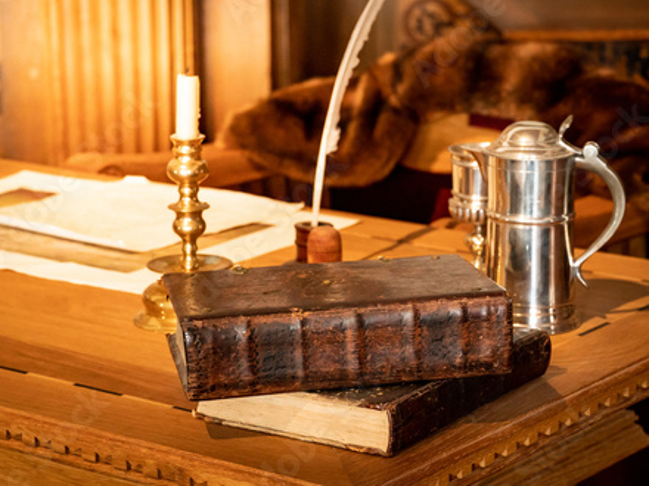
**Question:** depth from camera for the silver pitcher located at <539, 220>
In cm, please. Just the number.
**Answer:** 182.5

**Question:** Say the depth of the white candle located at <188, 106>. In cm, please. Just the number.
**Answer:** 182.9

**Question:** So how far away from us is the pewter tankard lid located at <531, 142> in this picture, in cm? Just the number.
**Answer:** 182.1

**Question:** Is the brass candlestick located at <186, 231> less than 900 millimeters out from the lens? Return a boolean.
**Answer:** false

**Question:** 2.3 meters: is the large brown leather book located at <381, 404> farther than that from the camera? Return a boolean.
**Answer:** false

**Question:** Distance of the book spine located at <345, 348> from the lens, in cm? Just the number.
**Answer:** 157.6

